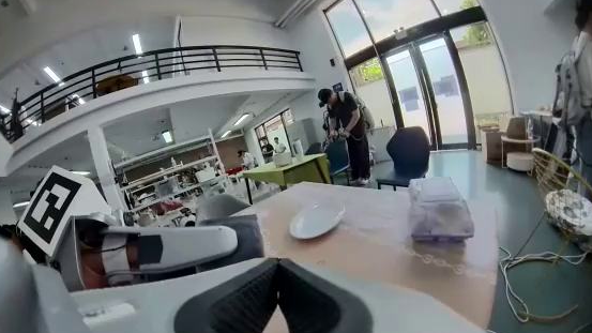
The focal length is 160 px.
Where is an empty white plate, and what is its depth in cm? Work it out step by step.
Pixel: (316, 221)
Opposite edges: (289, 228), (344, 214)
Apparent size = √((344 - 289)² + (228 - 214)²) = 57 px
Real size ≈ 13.4 cm
Distance = focal length · real size / apparent size = 160 · 13.4 / 57 = 37.6 cm
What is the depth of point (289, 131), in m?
5.206
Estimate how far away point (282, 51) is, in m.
3.929
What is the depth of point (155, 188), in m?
2.486
